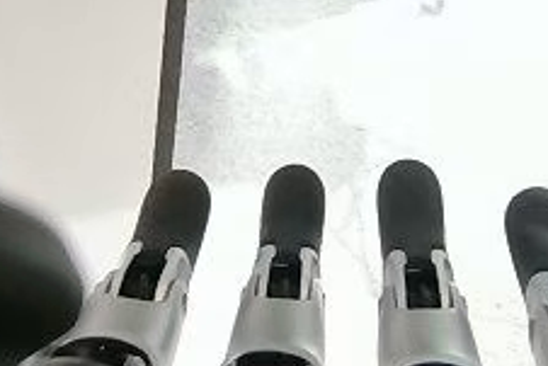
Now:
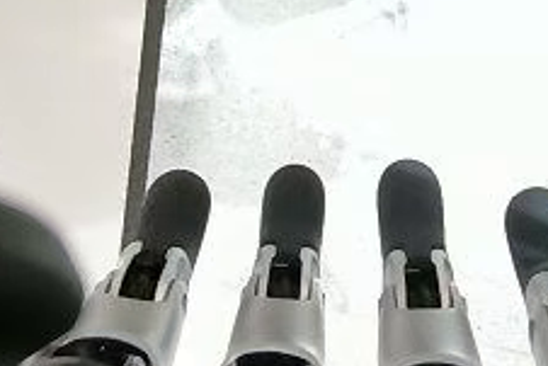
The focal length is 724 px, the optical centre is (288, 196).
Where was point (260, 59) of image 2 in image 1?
[279, 45]
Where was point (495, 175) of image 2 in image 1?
[513, 155]
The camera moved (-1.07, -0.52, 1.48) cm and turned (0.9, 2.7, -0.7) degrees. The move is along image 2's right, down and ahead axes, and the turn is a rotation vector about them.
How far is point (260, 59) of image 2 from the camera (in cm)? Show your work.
Same point in image 1: (279, 45)
Lens distortion: small
Corrected for the turn = (279, 45) rotated by (-0.9, -2.7, 0.7) degrees = (247, 56)
Disparity in x = 247 − 260 = -13 px
Pixels from centre = 247 − 288 = -41 px
Depth = (focal length × move right − pixels from centre × move ahead) ÷ disparity = (724 × (-1.07) − (-41) × 1.48) ÷ (-13) = (-774.68 − (-60.68)) ÷ (-13) = -714 ÷ (-13) = 54.9 cm
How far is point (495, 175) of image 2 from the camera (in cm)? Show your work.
Same point in image 1: (513, 155)
Lens distortion: small
Corrected for the turn = (513, 155) rotated by (-0.9, -2.7, 0.7) degrees = (476, 169)
Disparity in x = 476 − 495 = -19 px
Pixels from centre = 476 − 288 = 188 px
Depth = (focal length × move right − pixels from centre × move ahead) ÷ disparity = (724 × (-1.07) − 188 × 1.48) ÷ (-19) = (-774.68 − 278.24) ÷ (-19) = -1052.92 ÷ (-19) = 55.4 cm
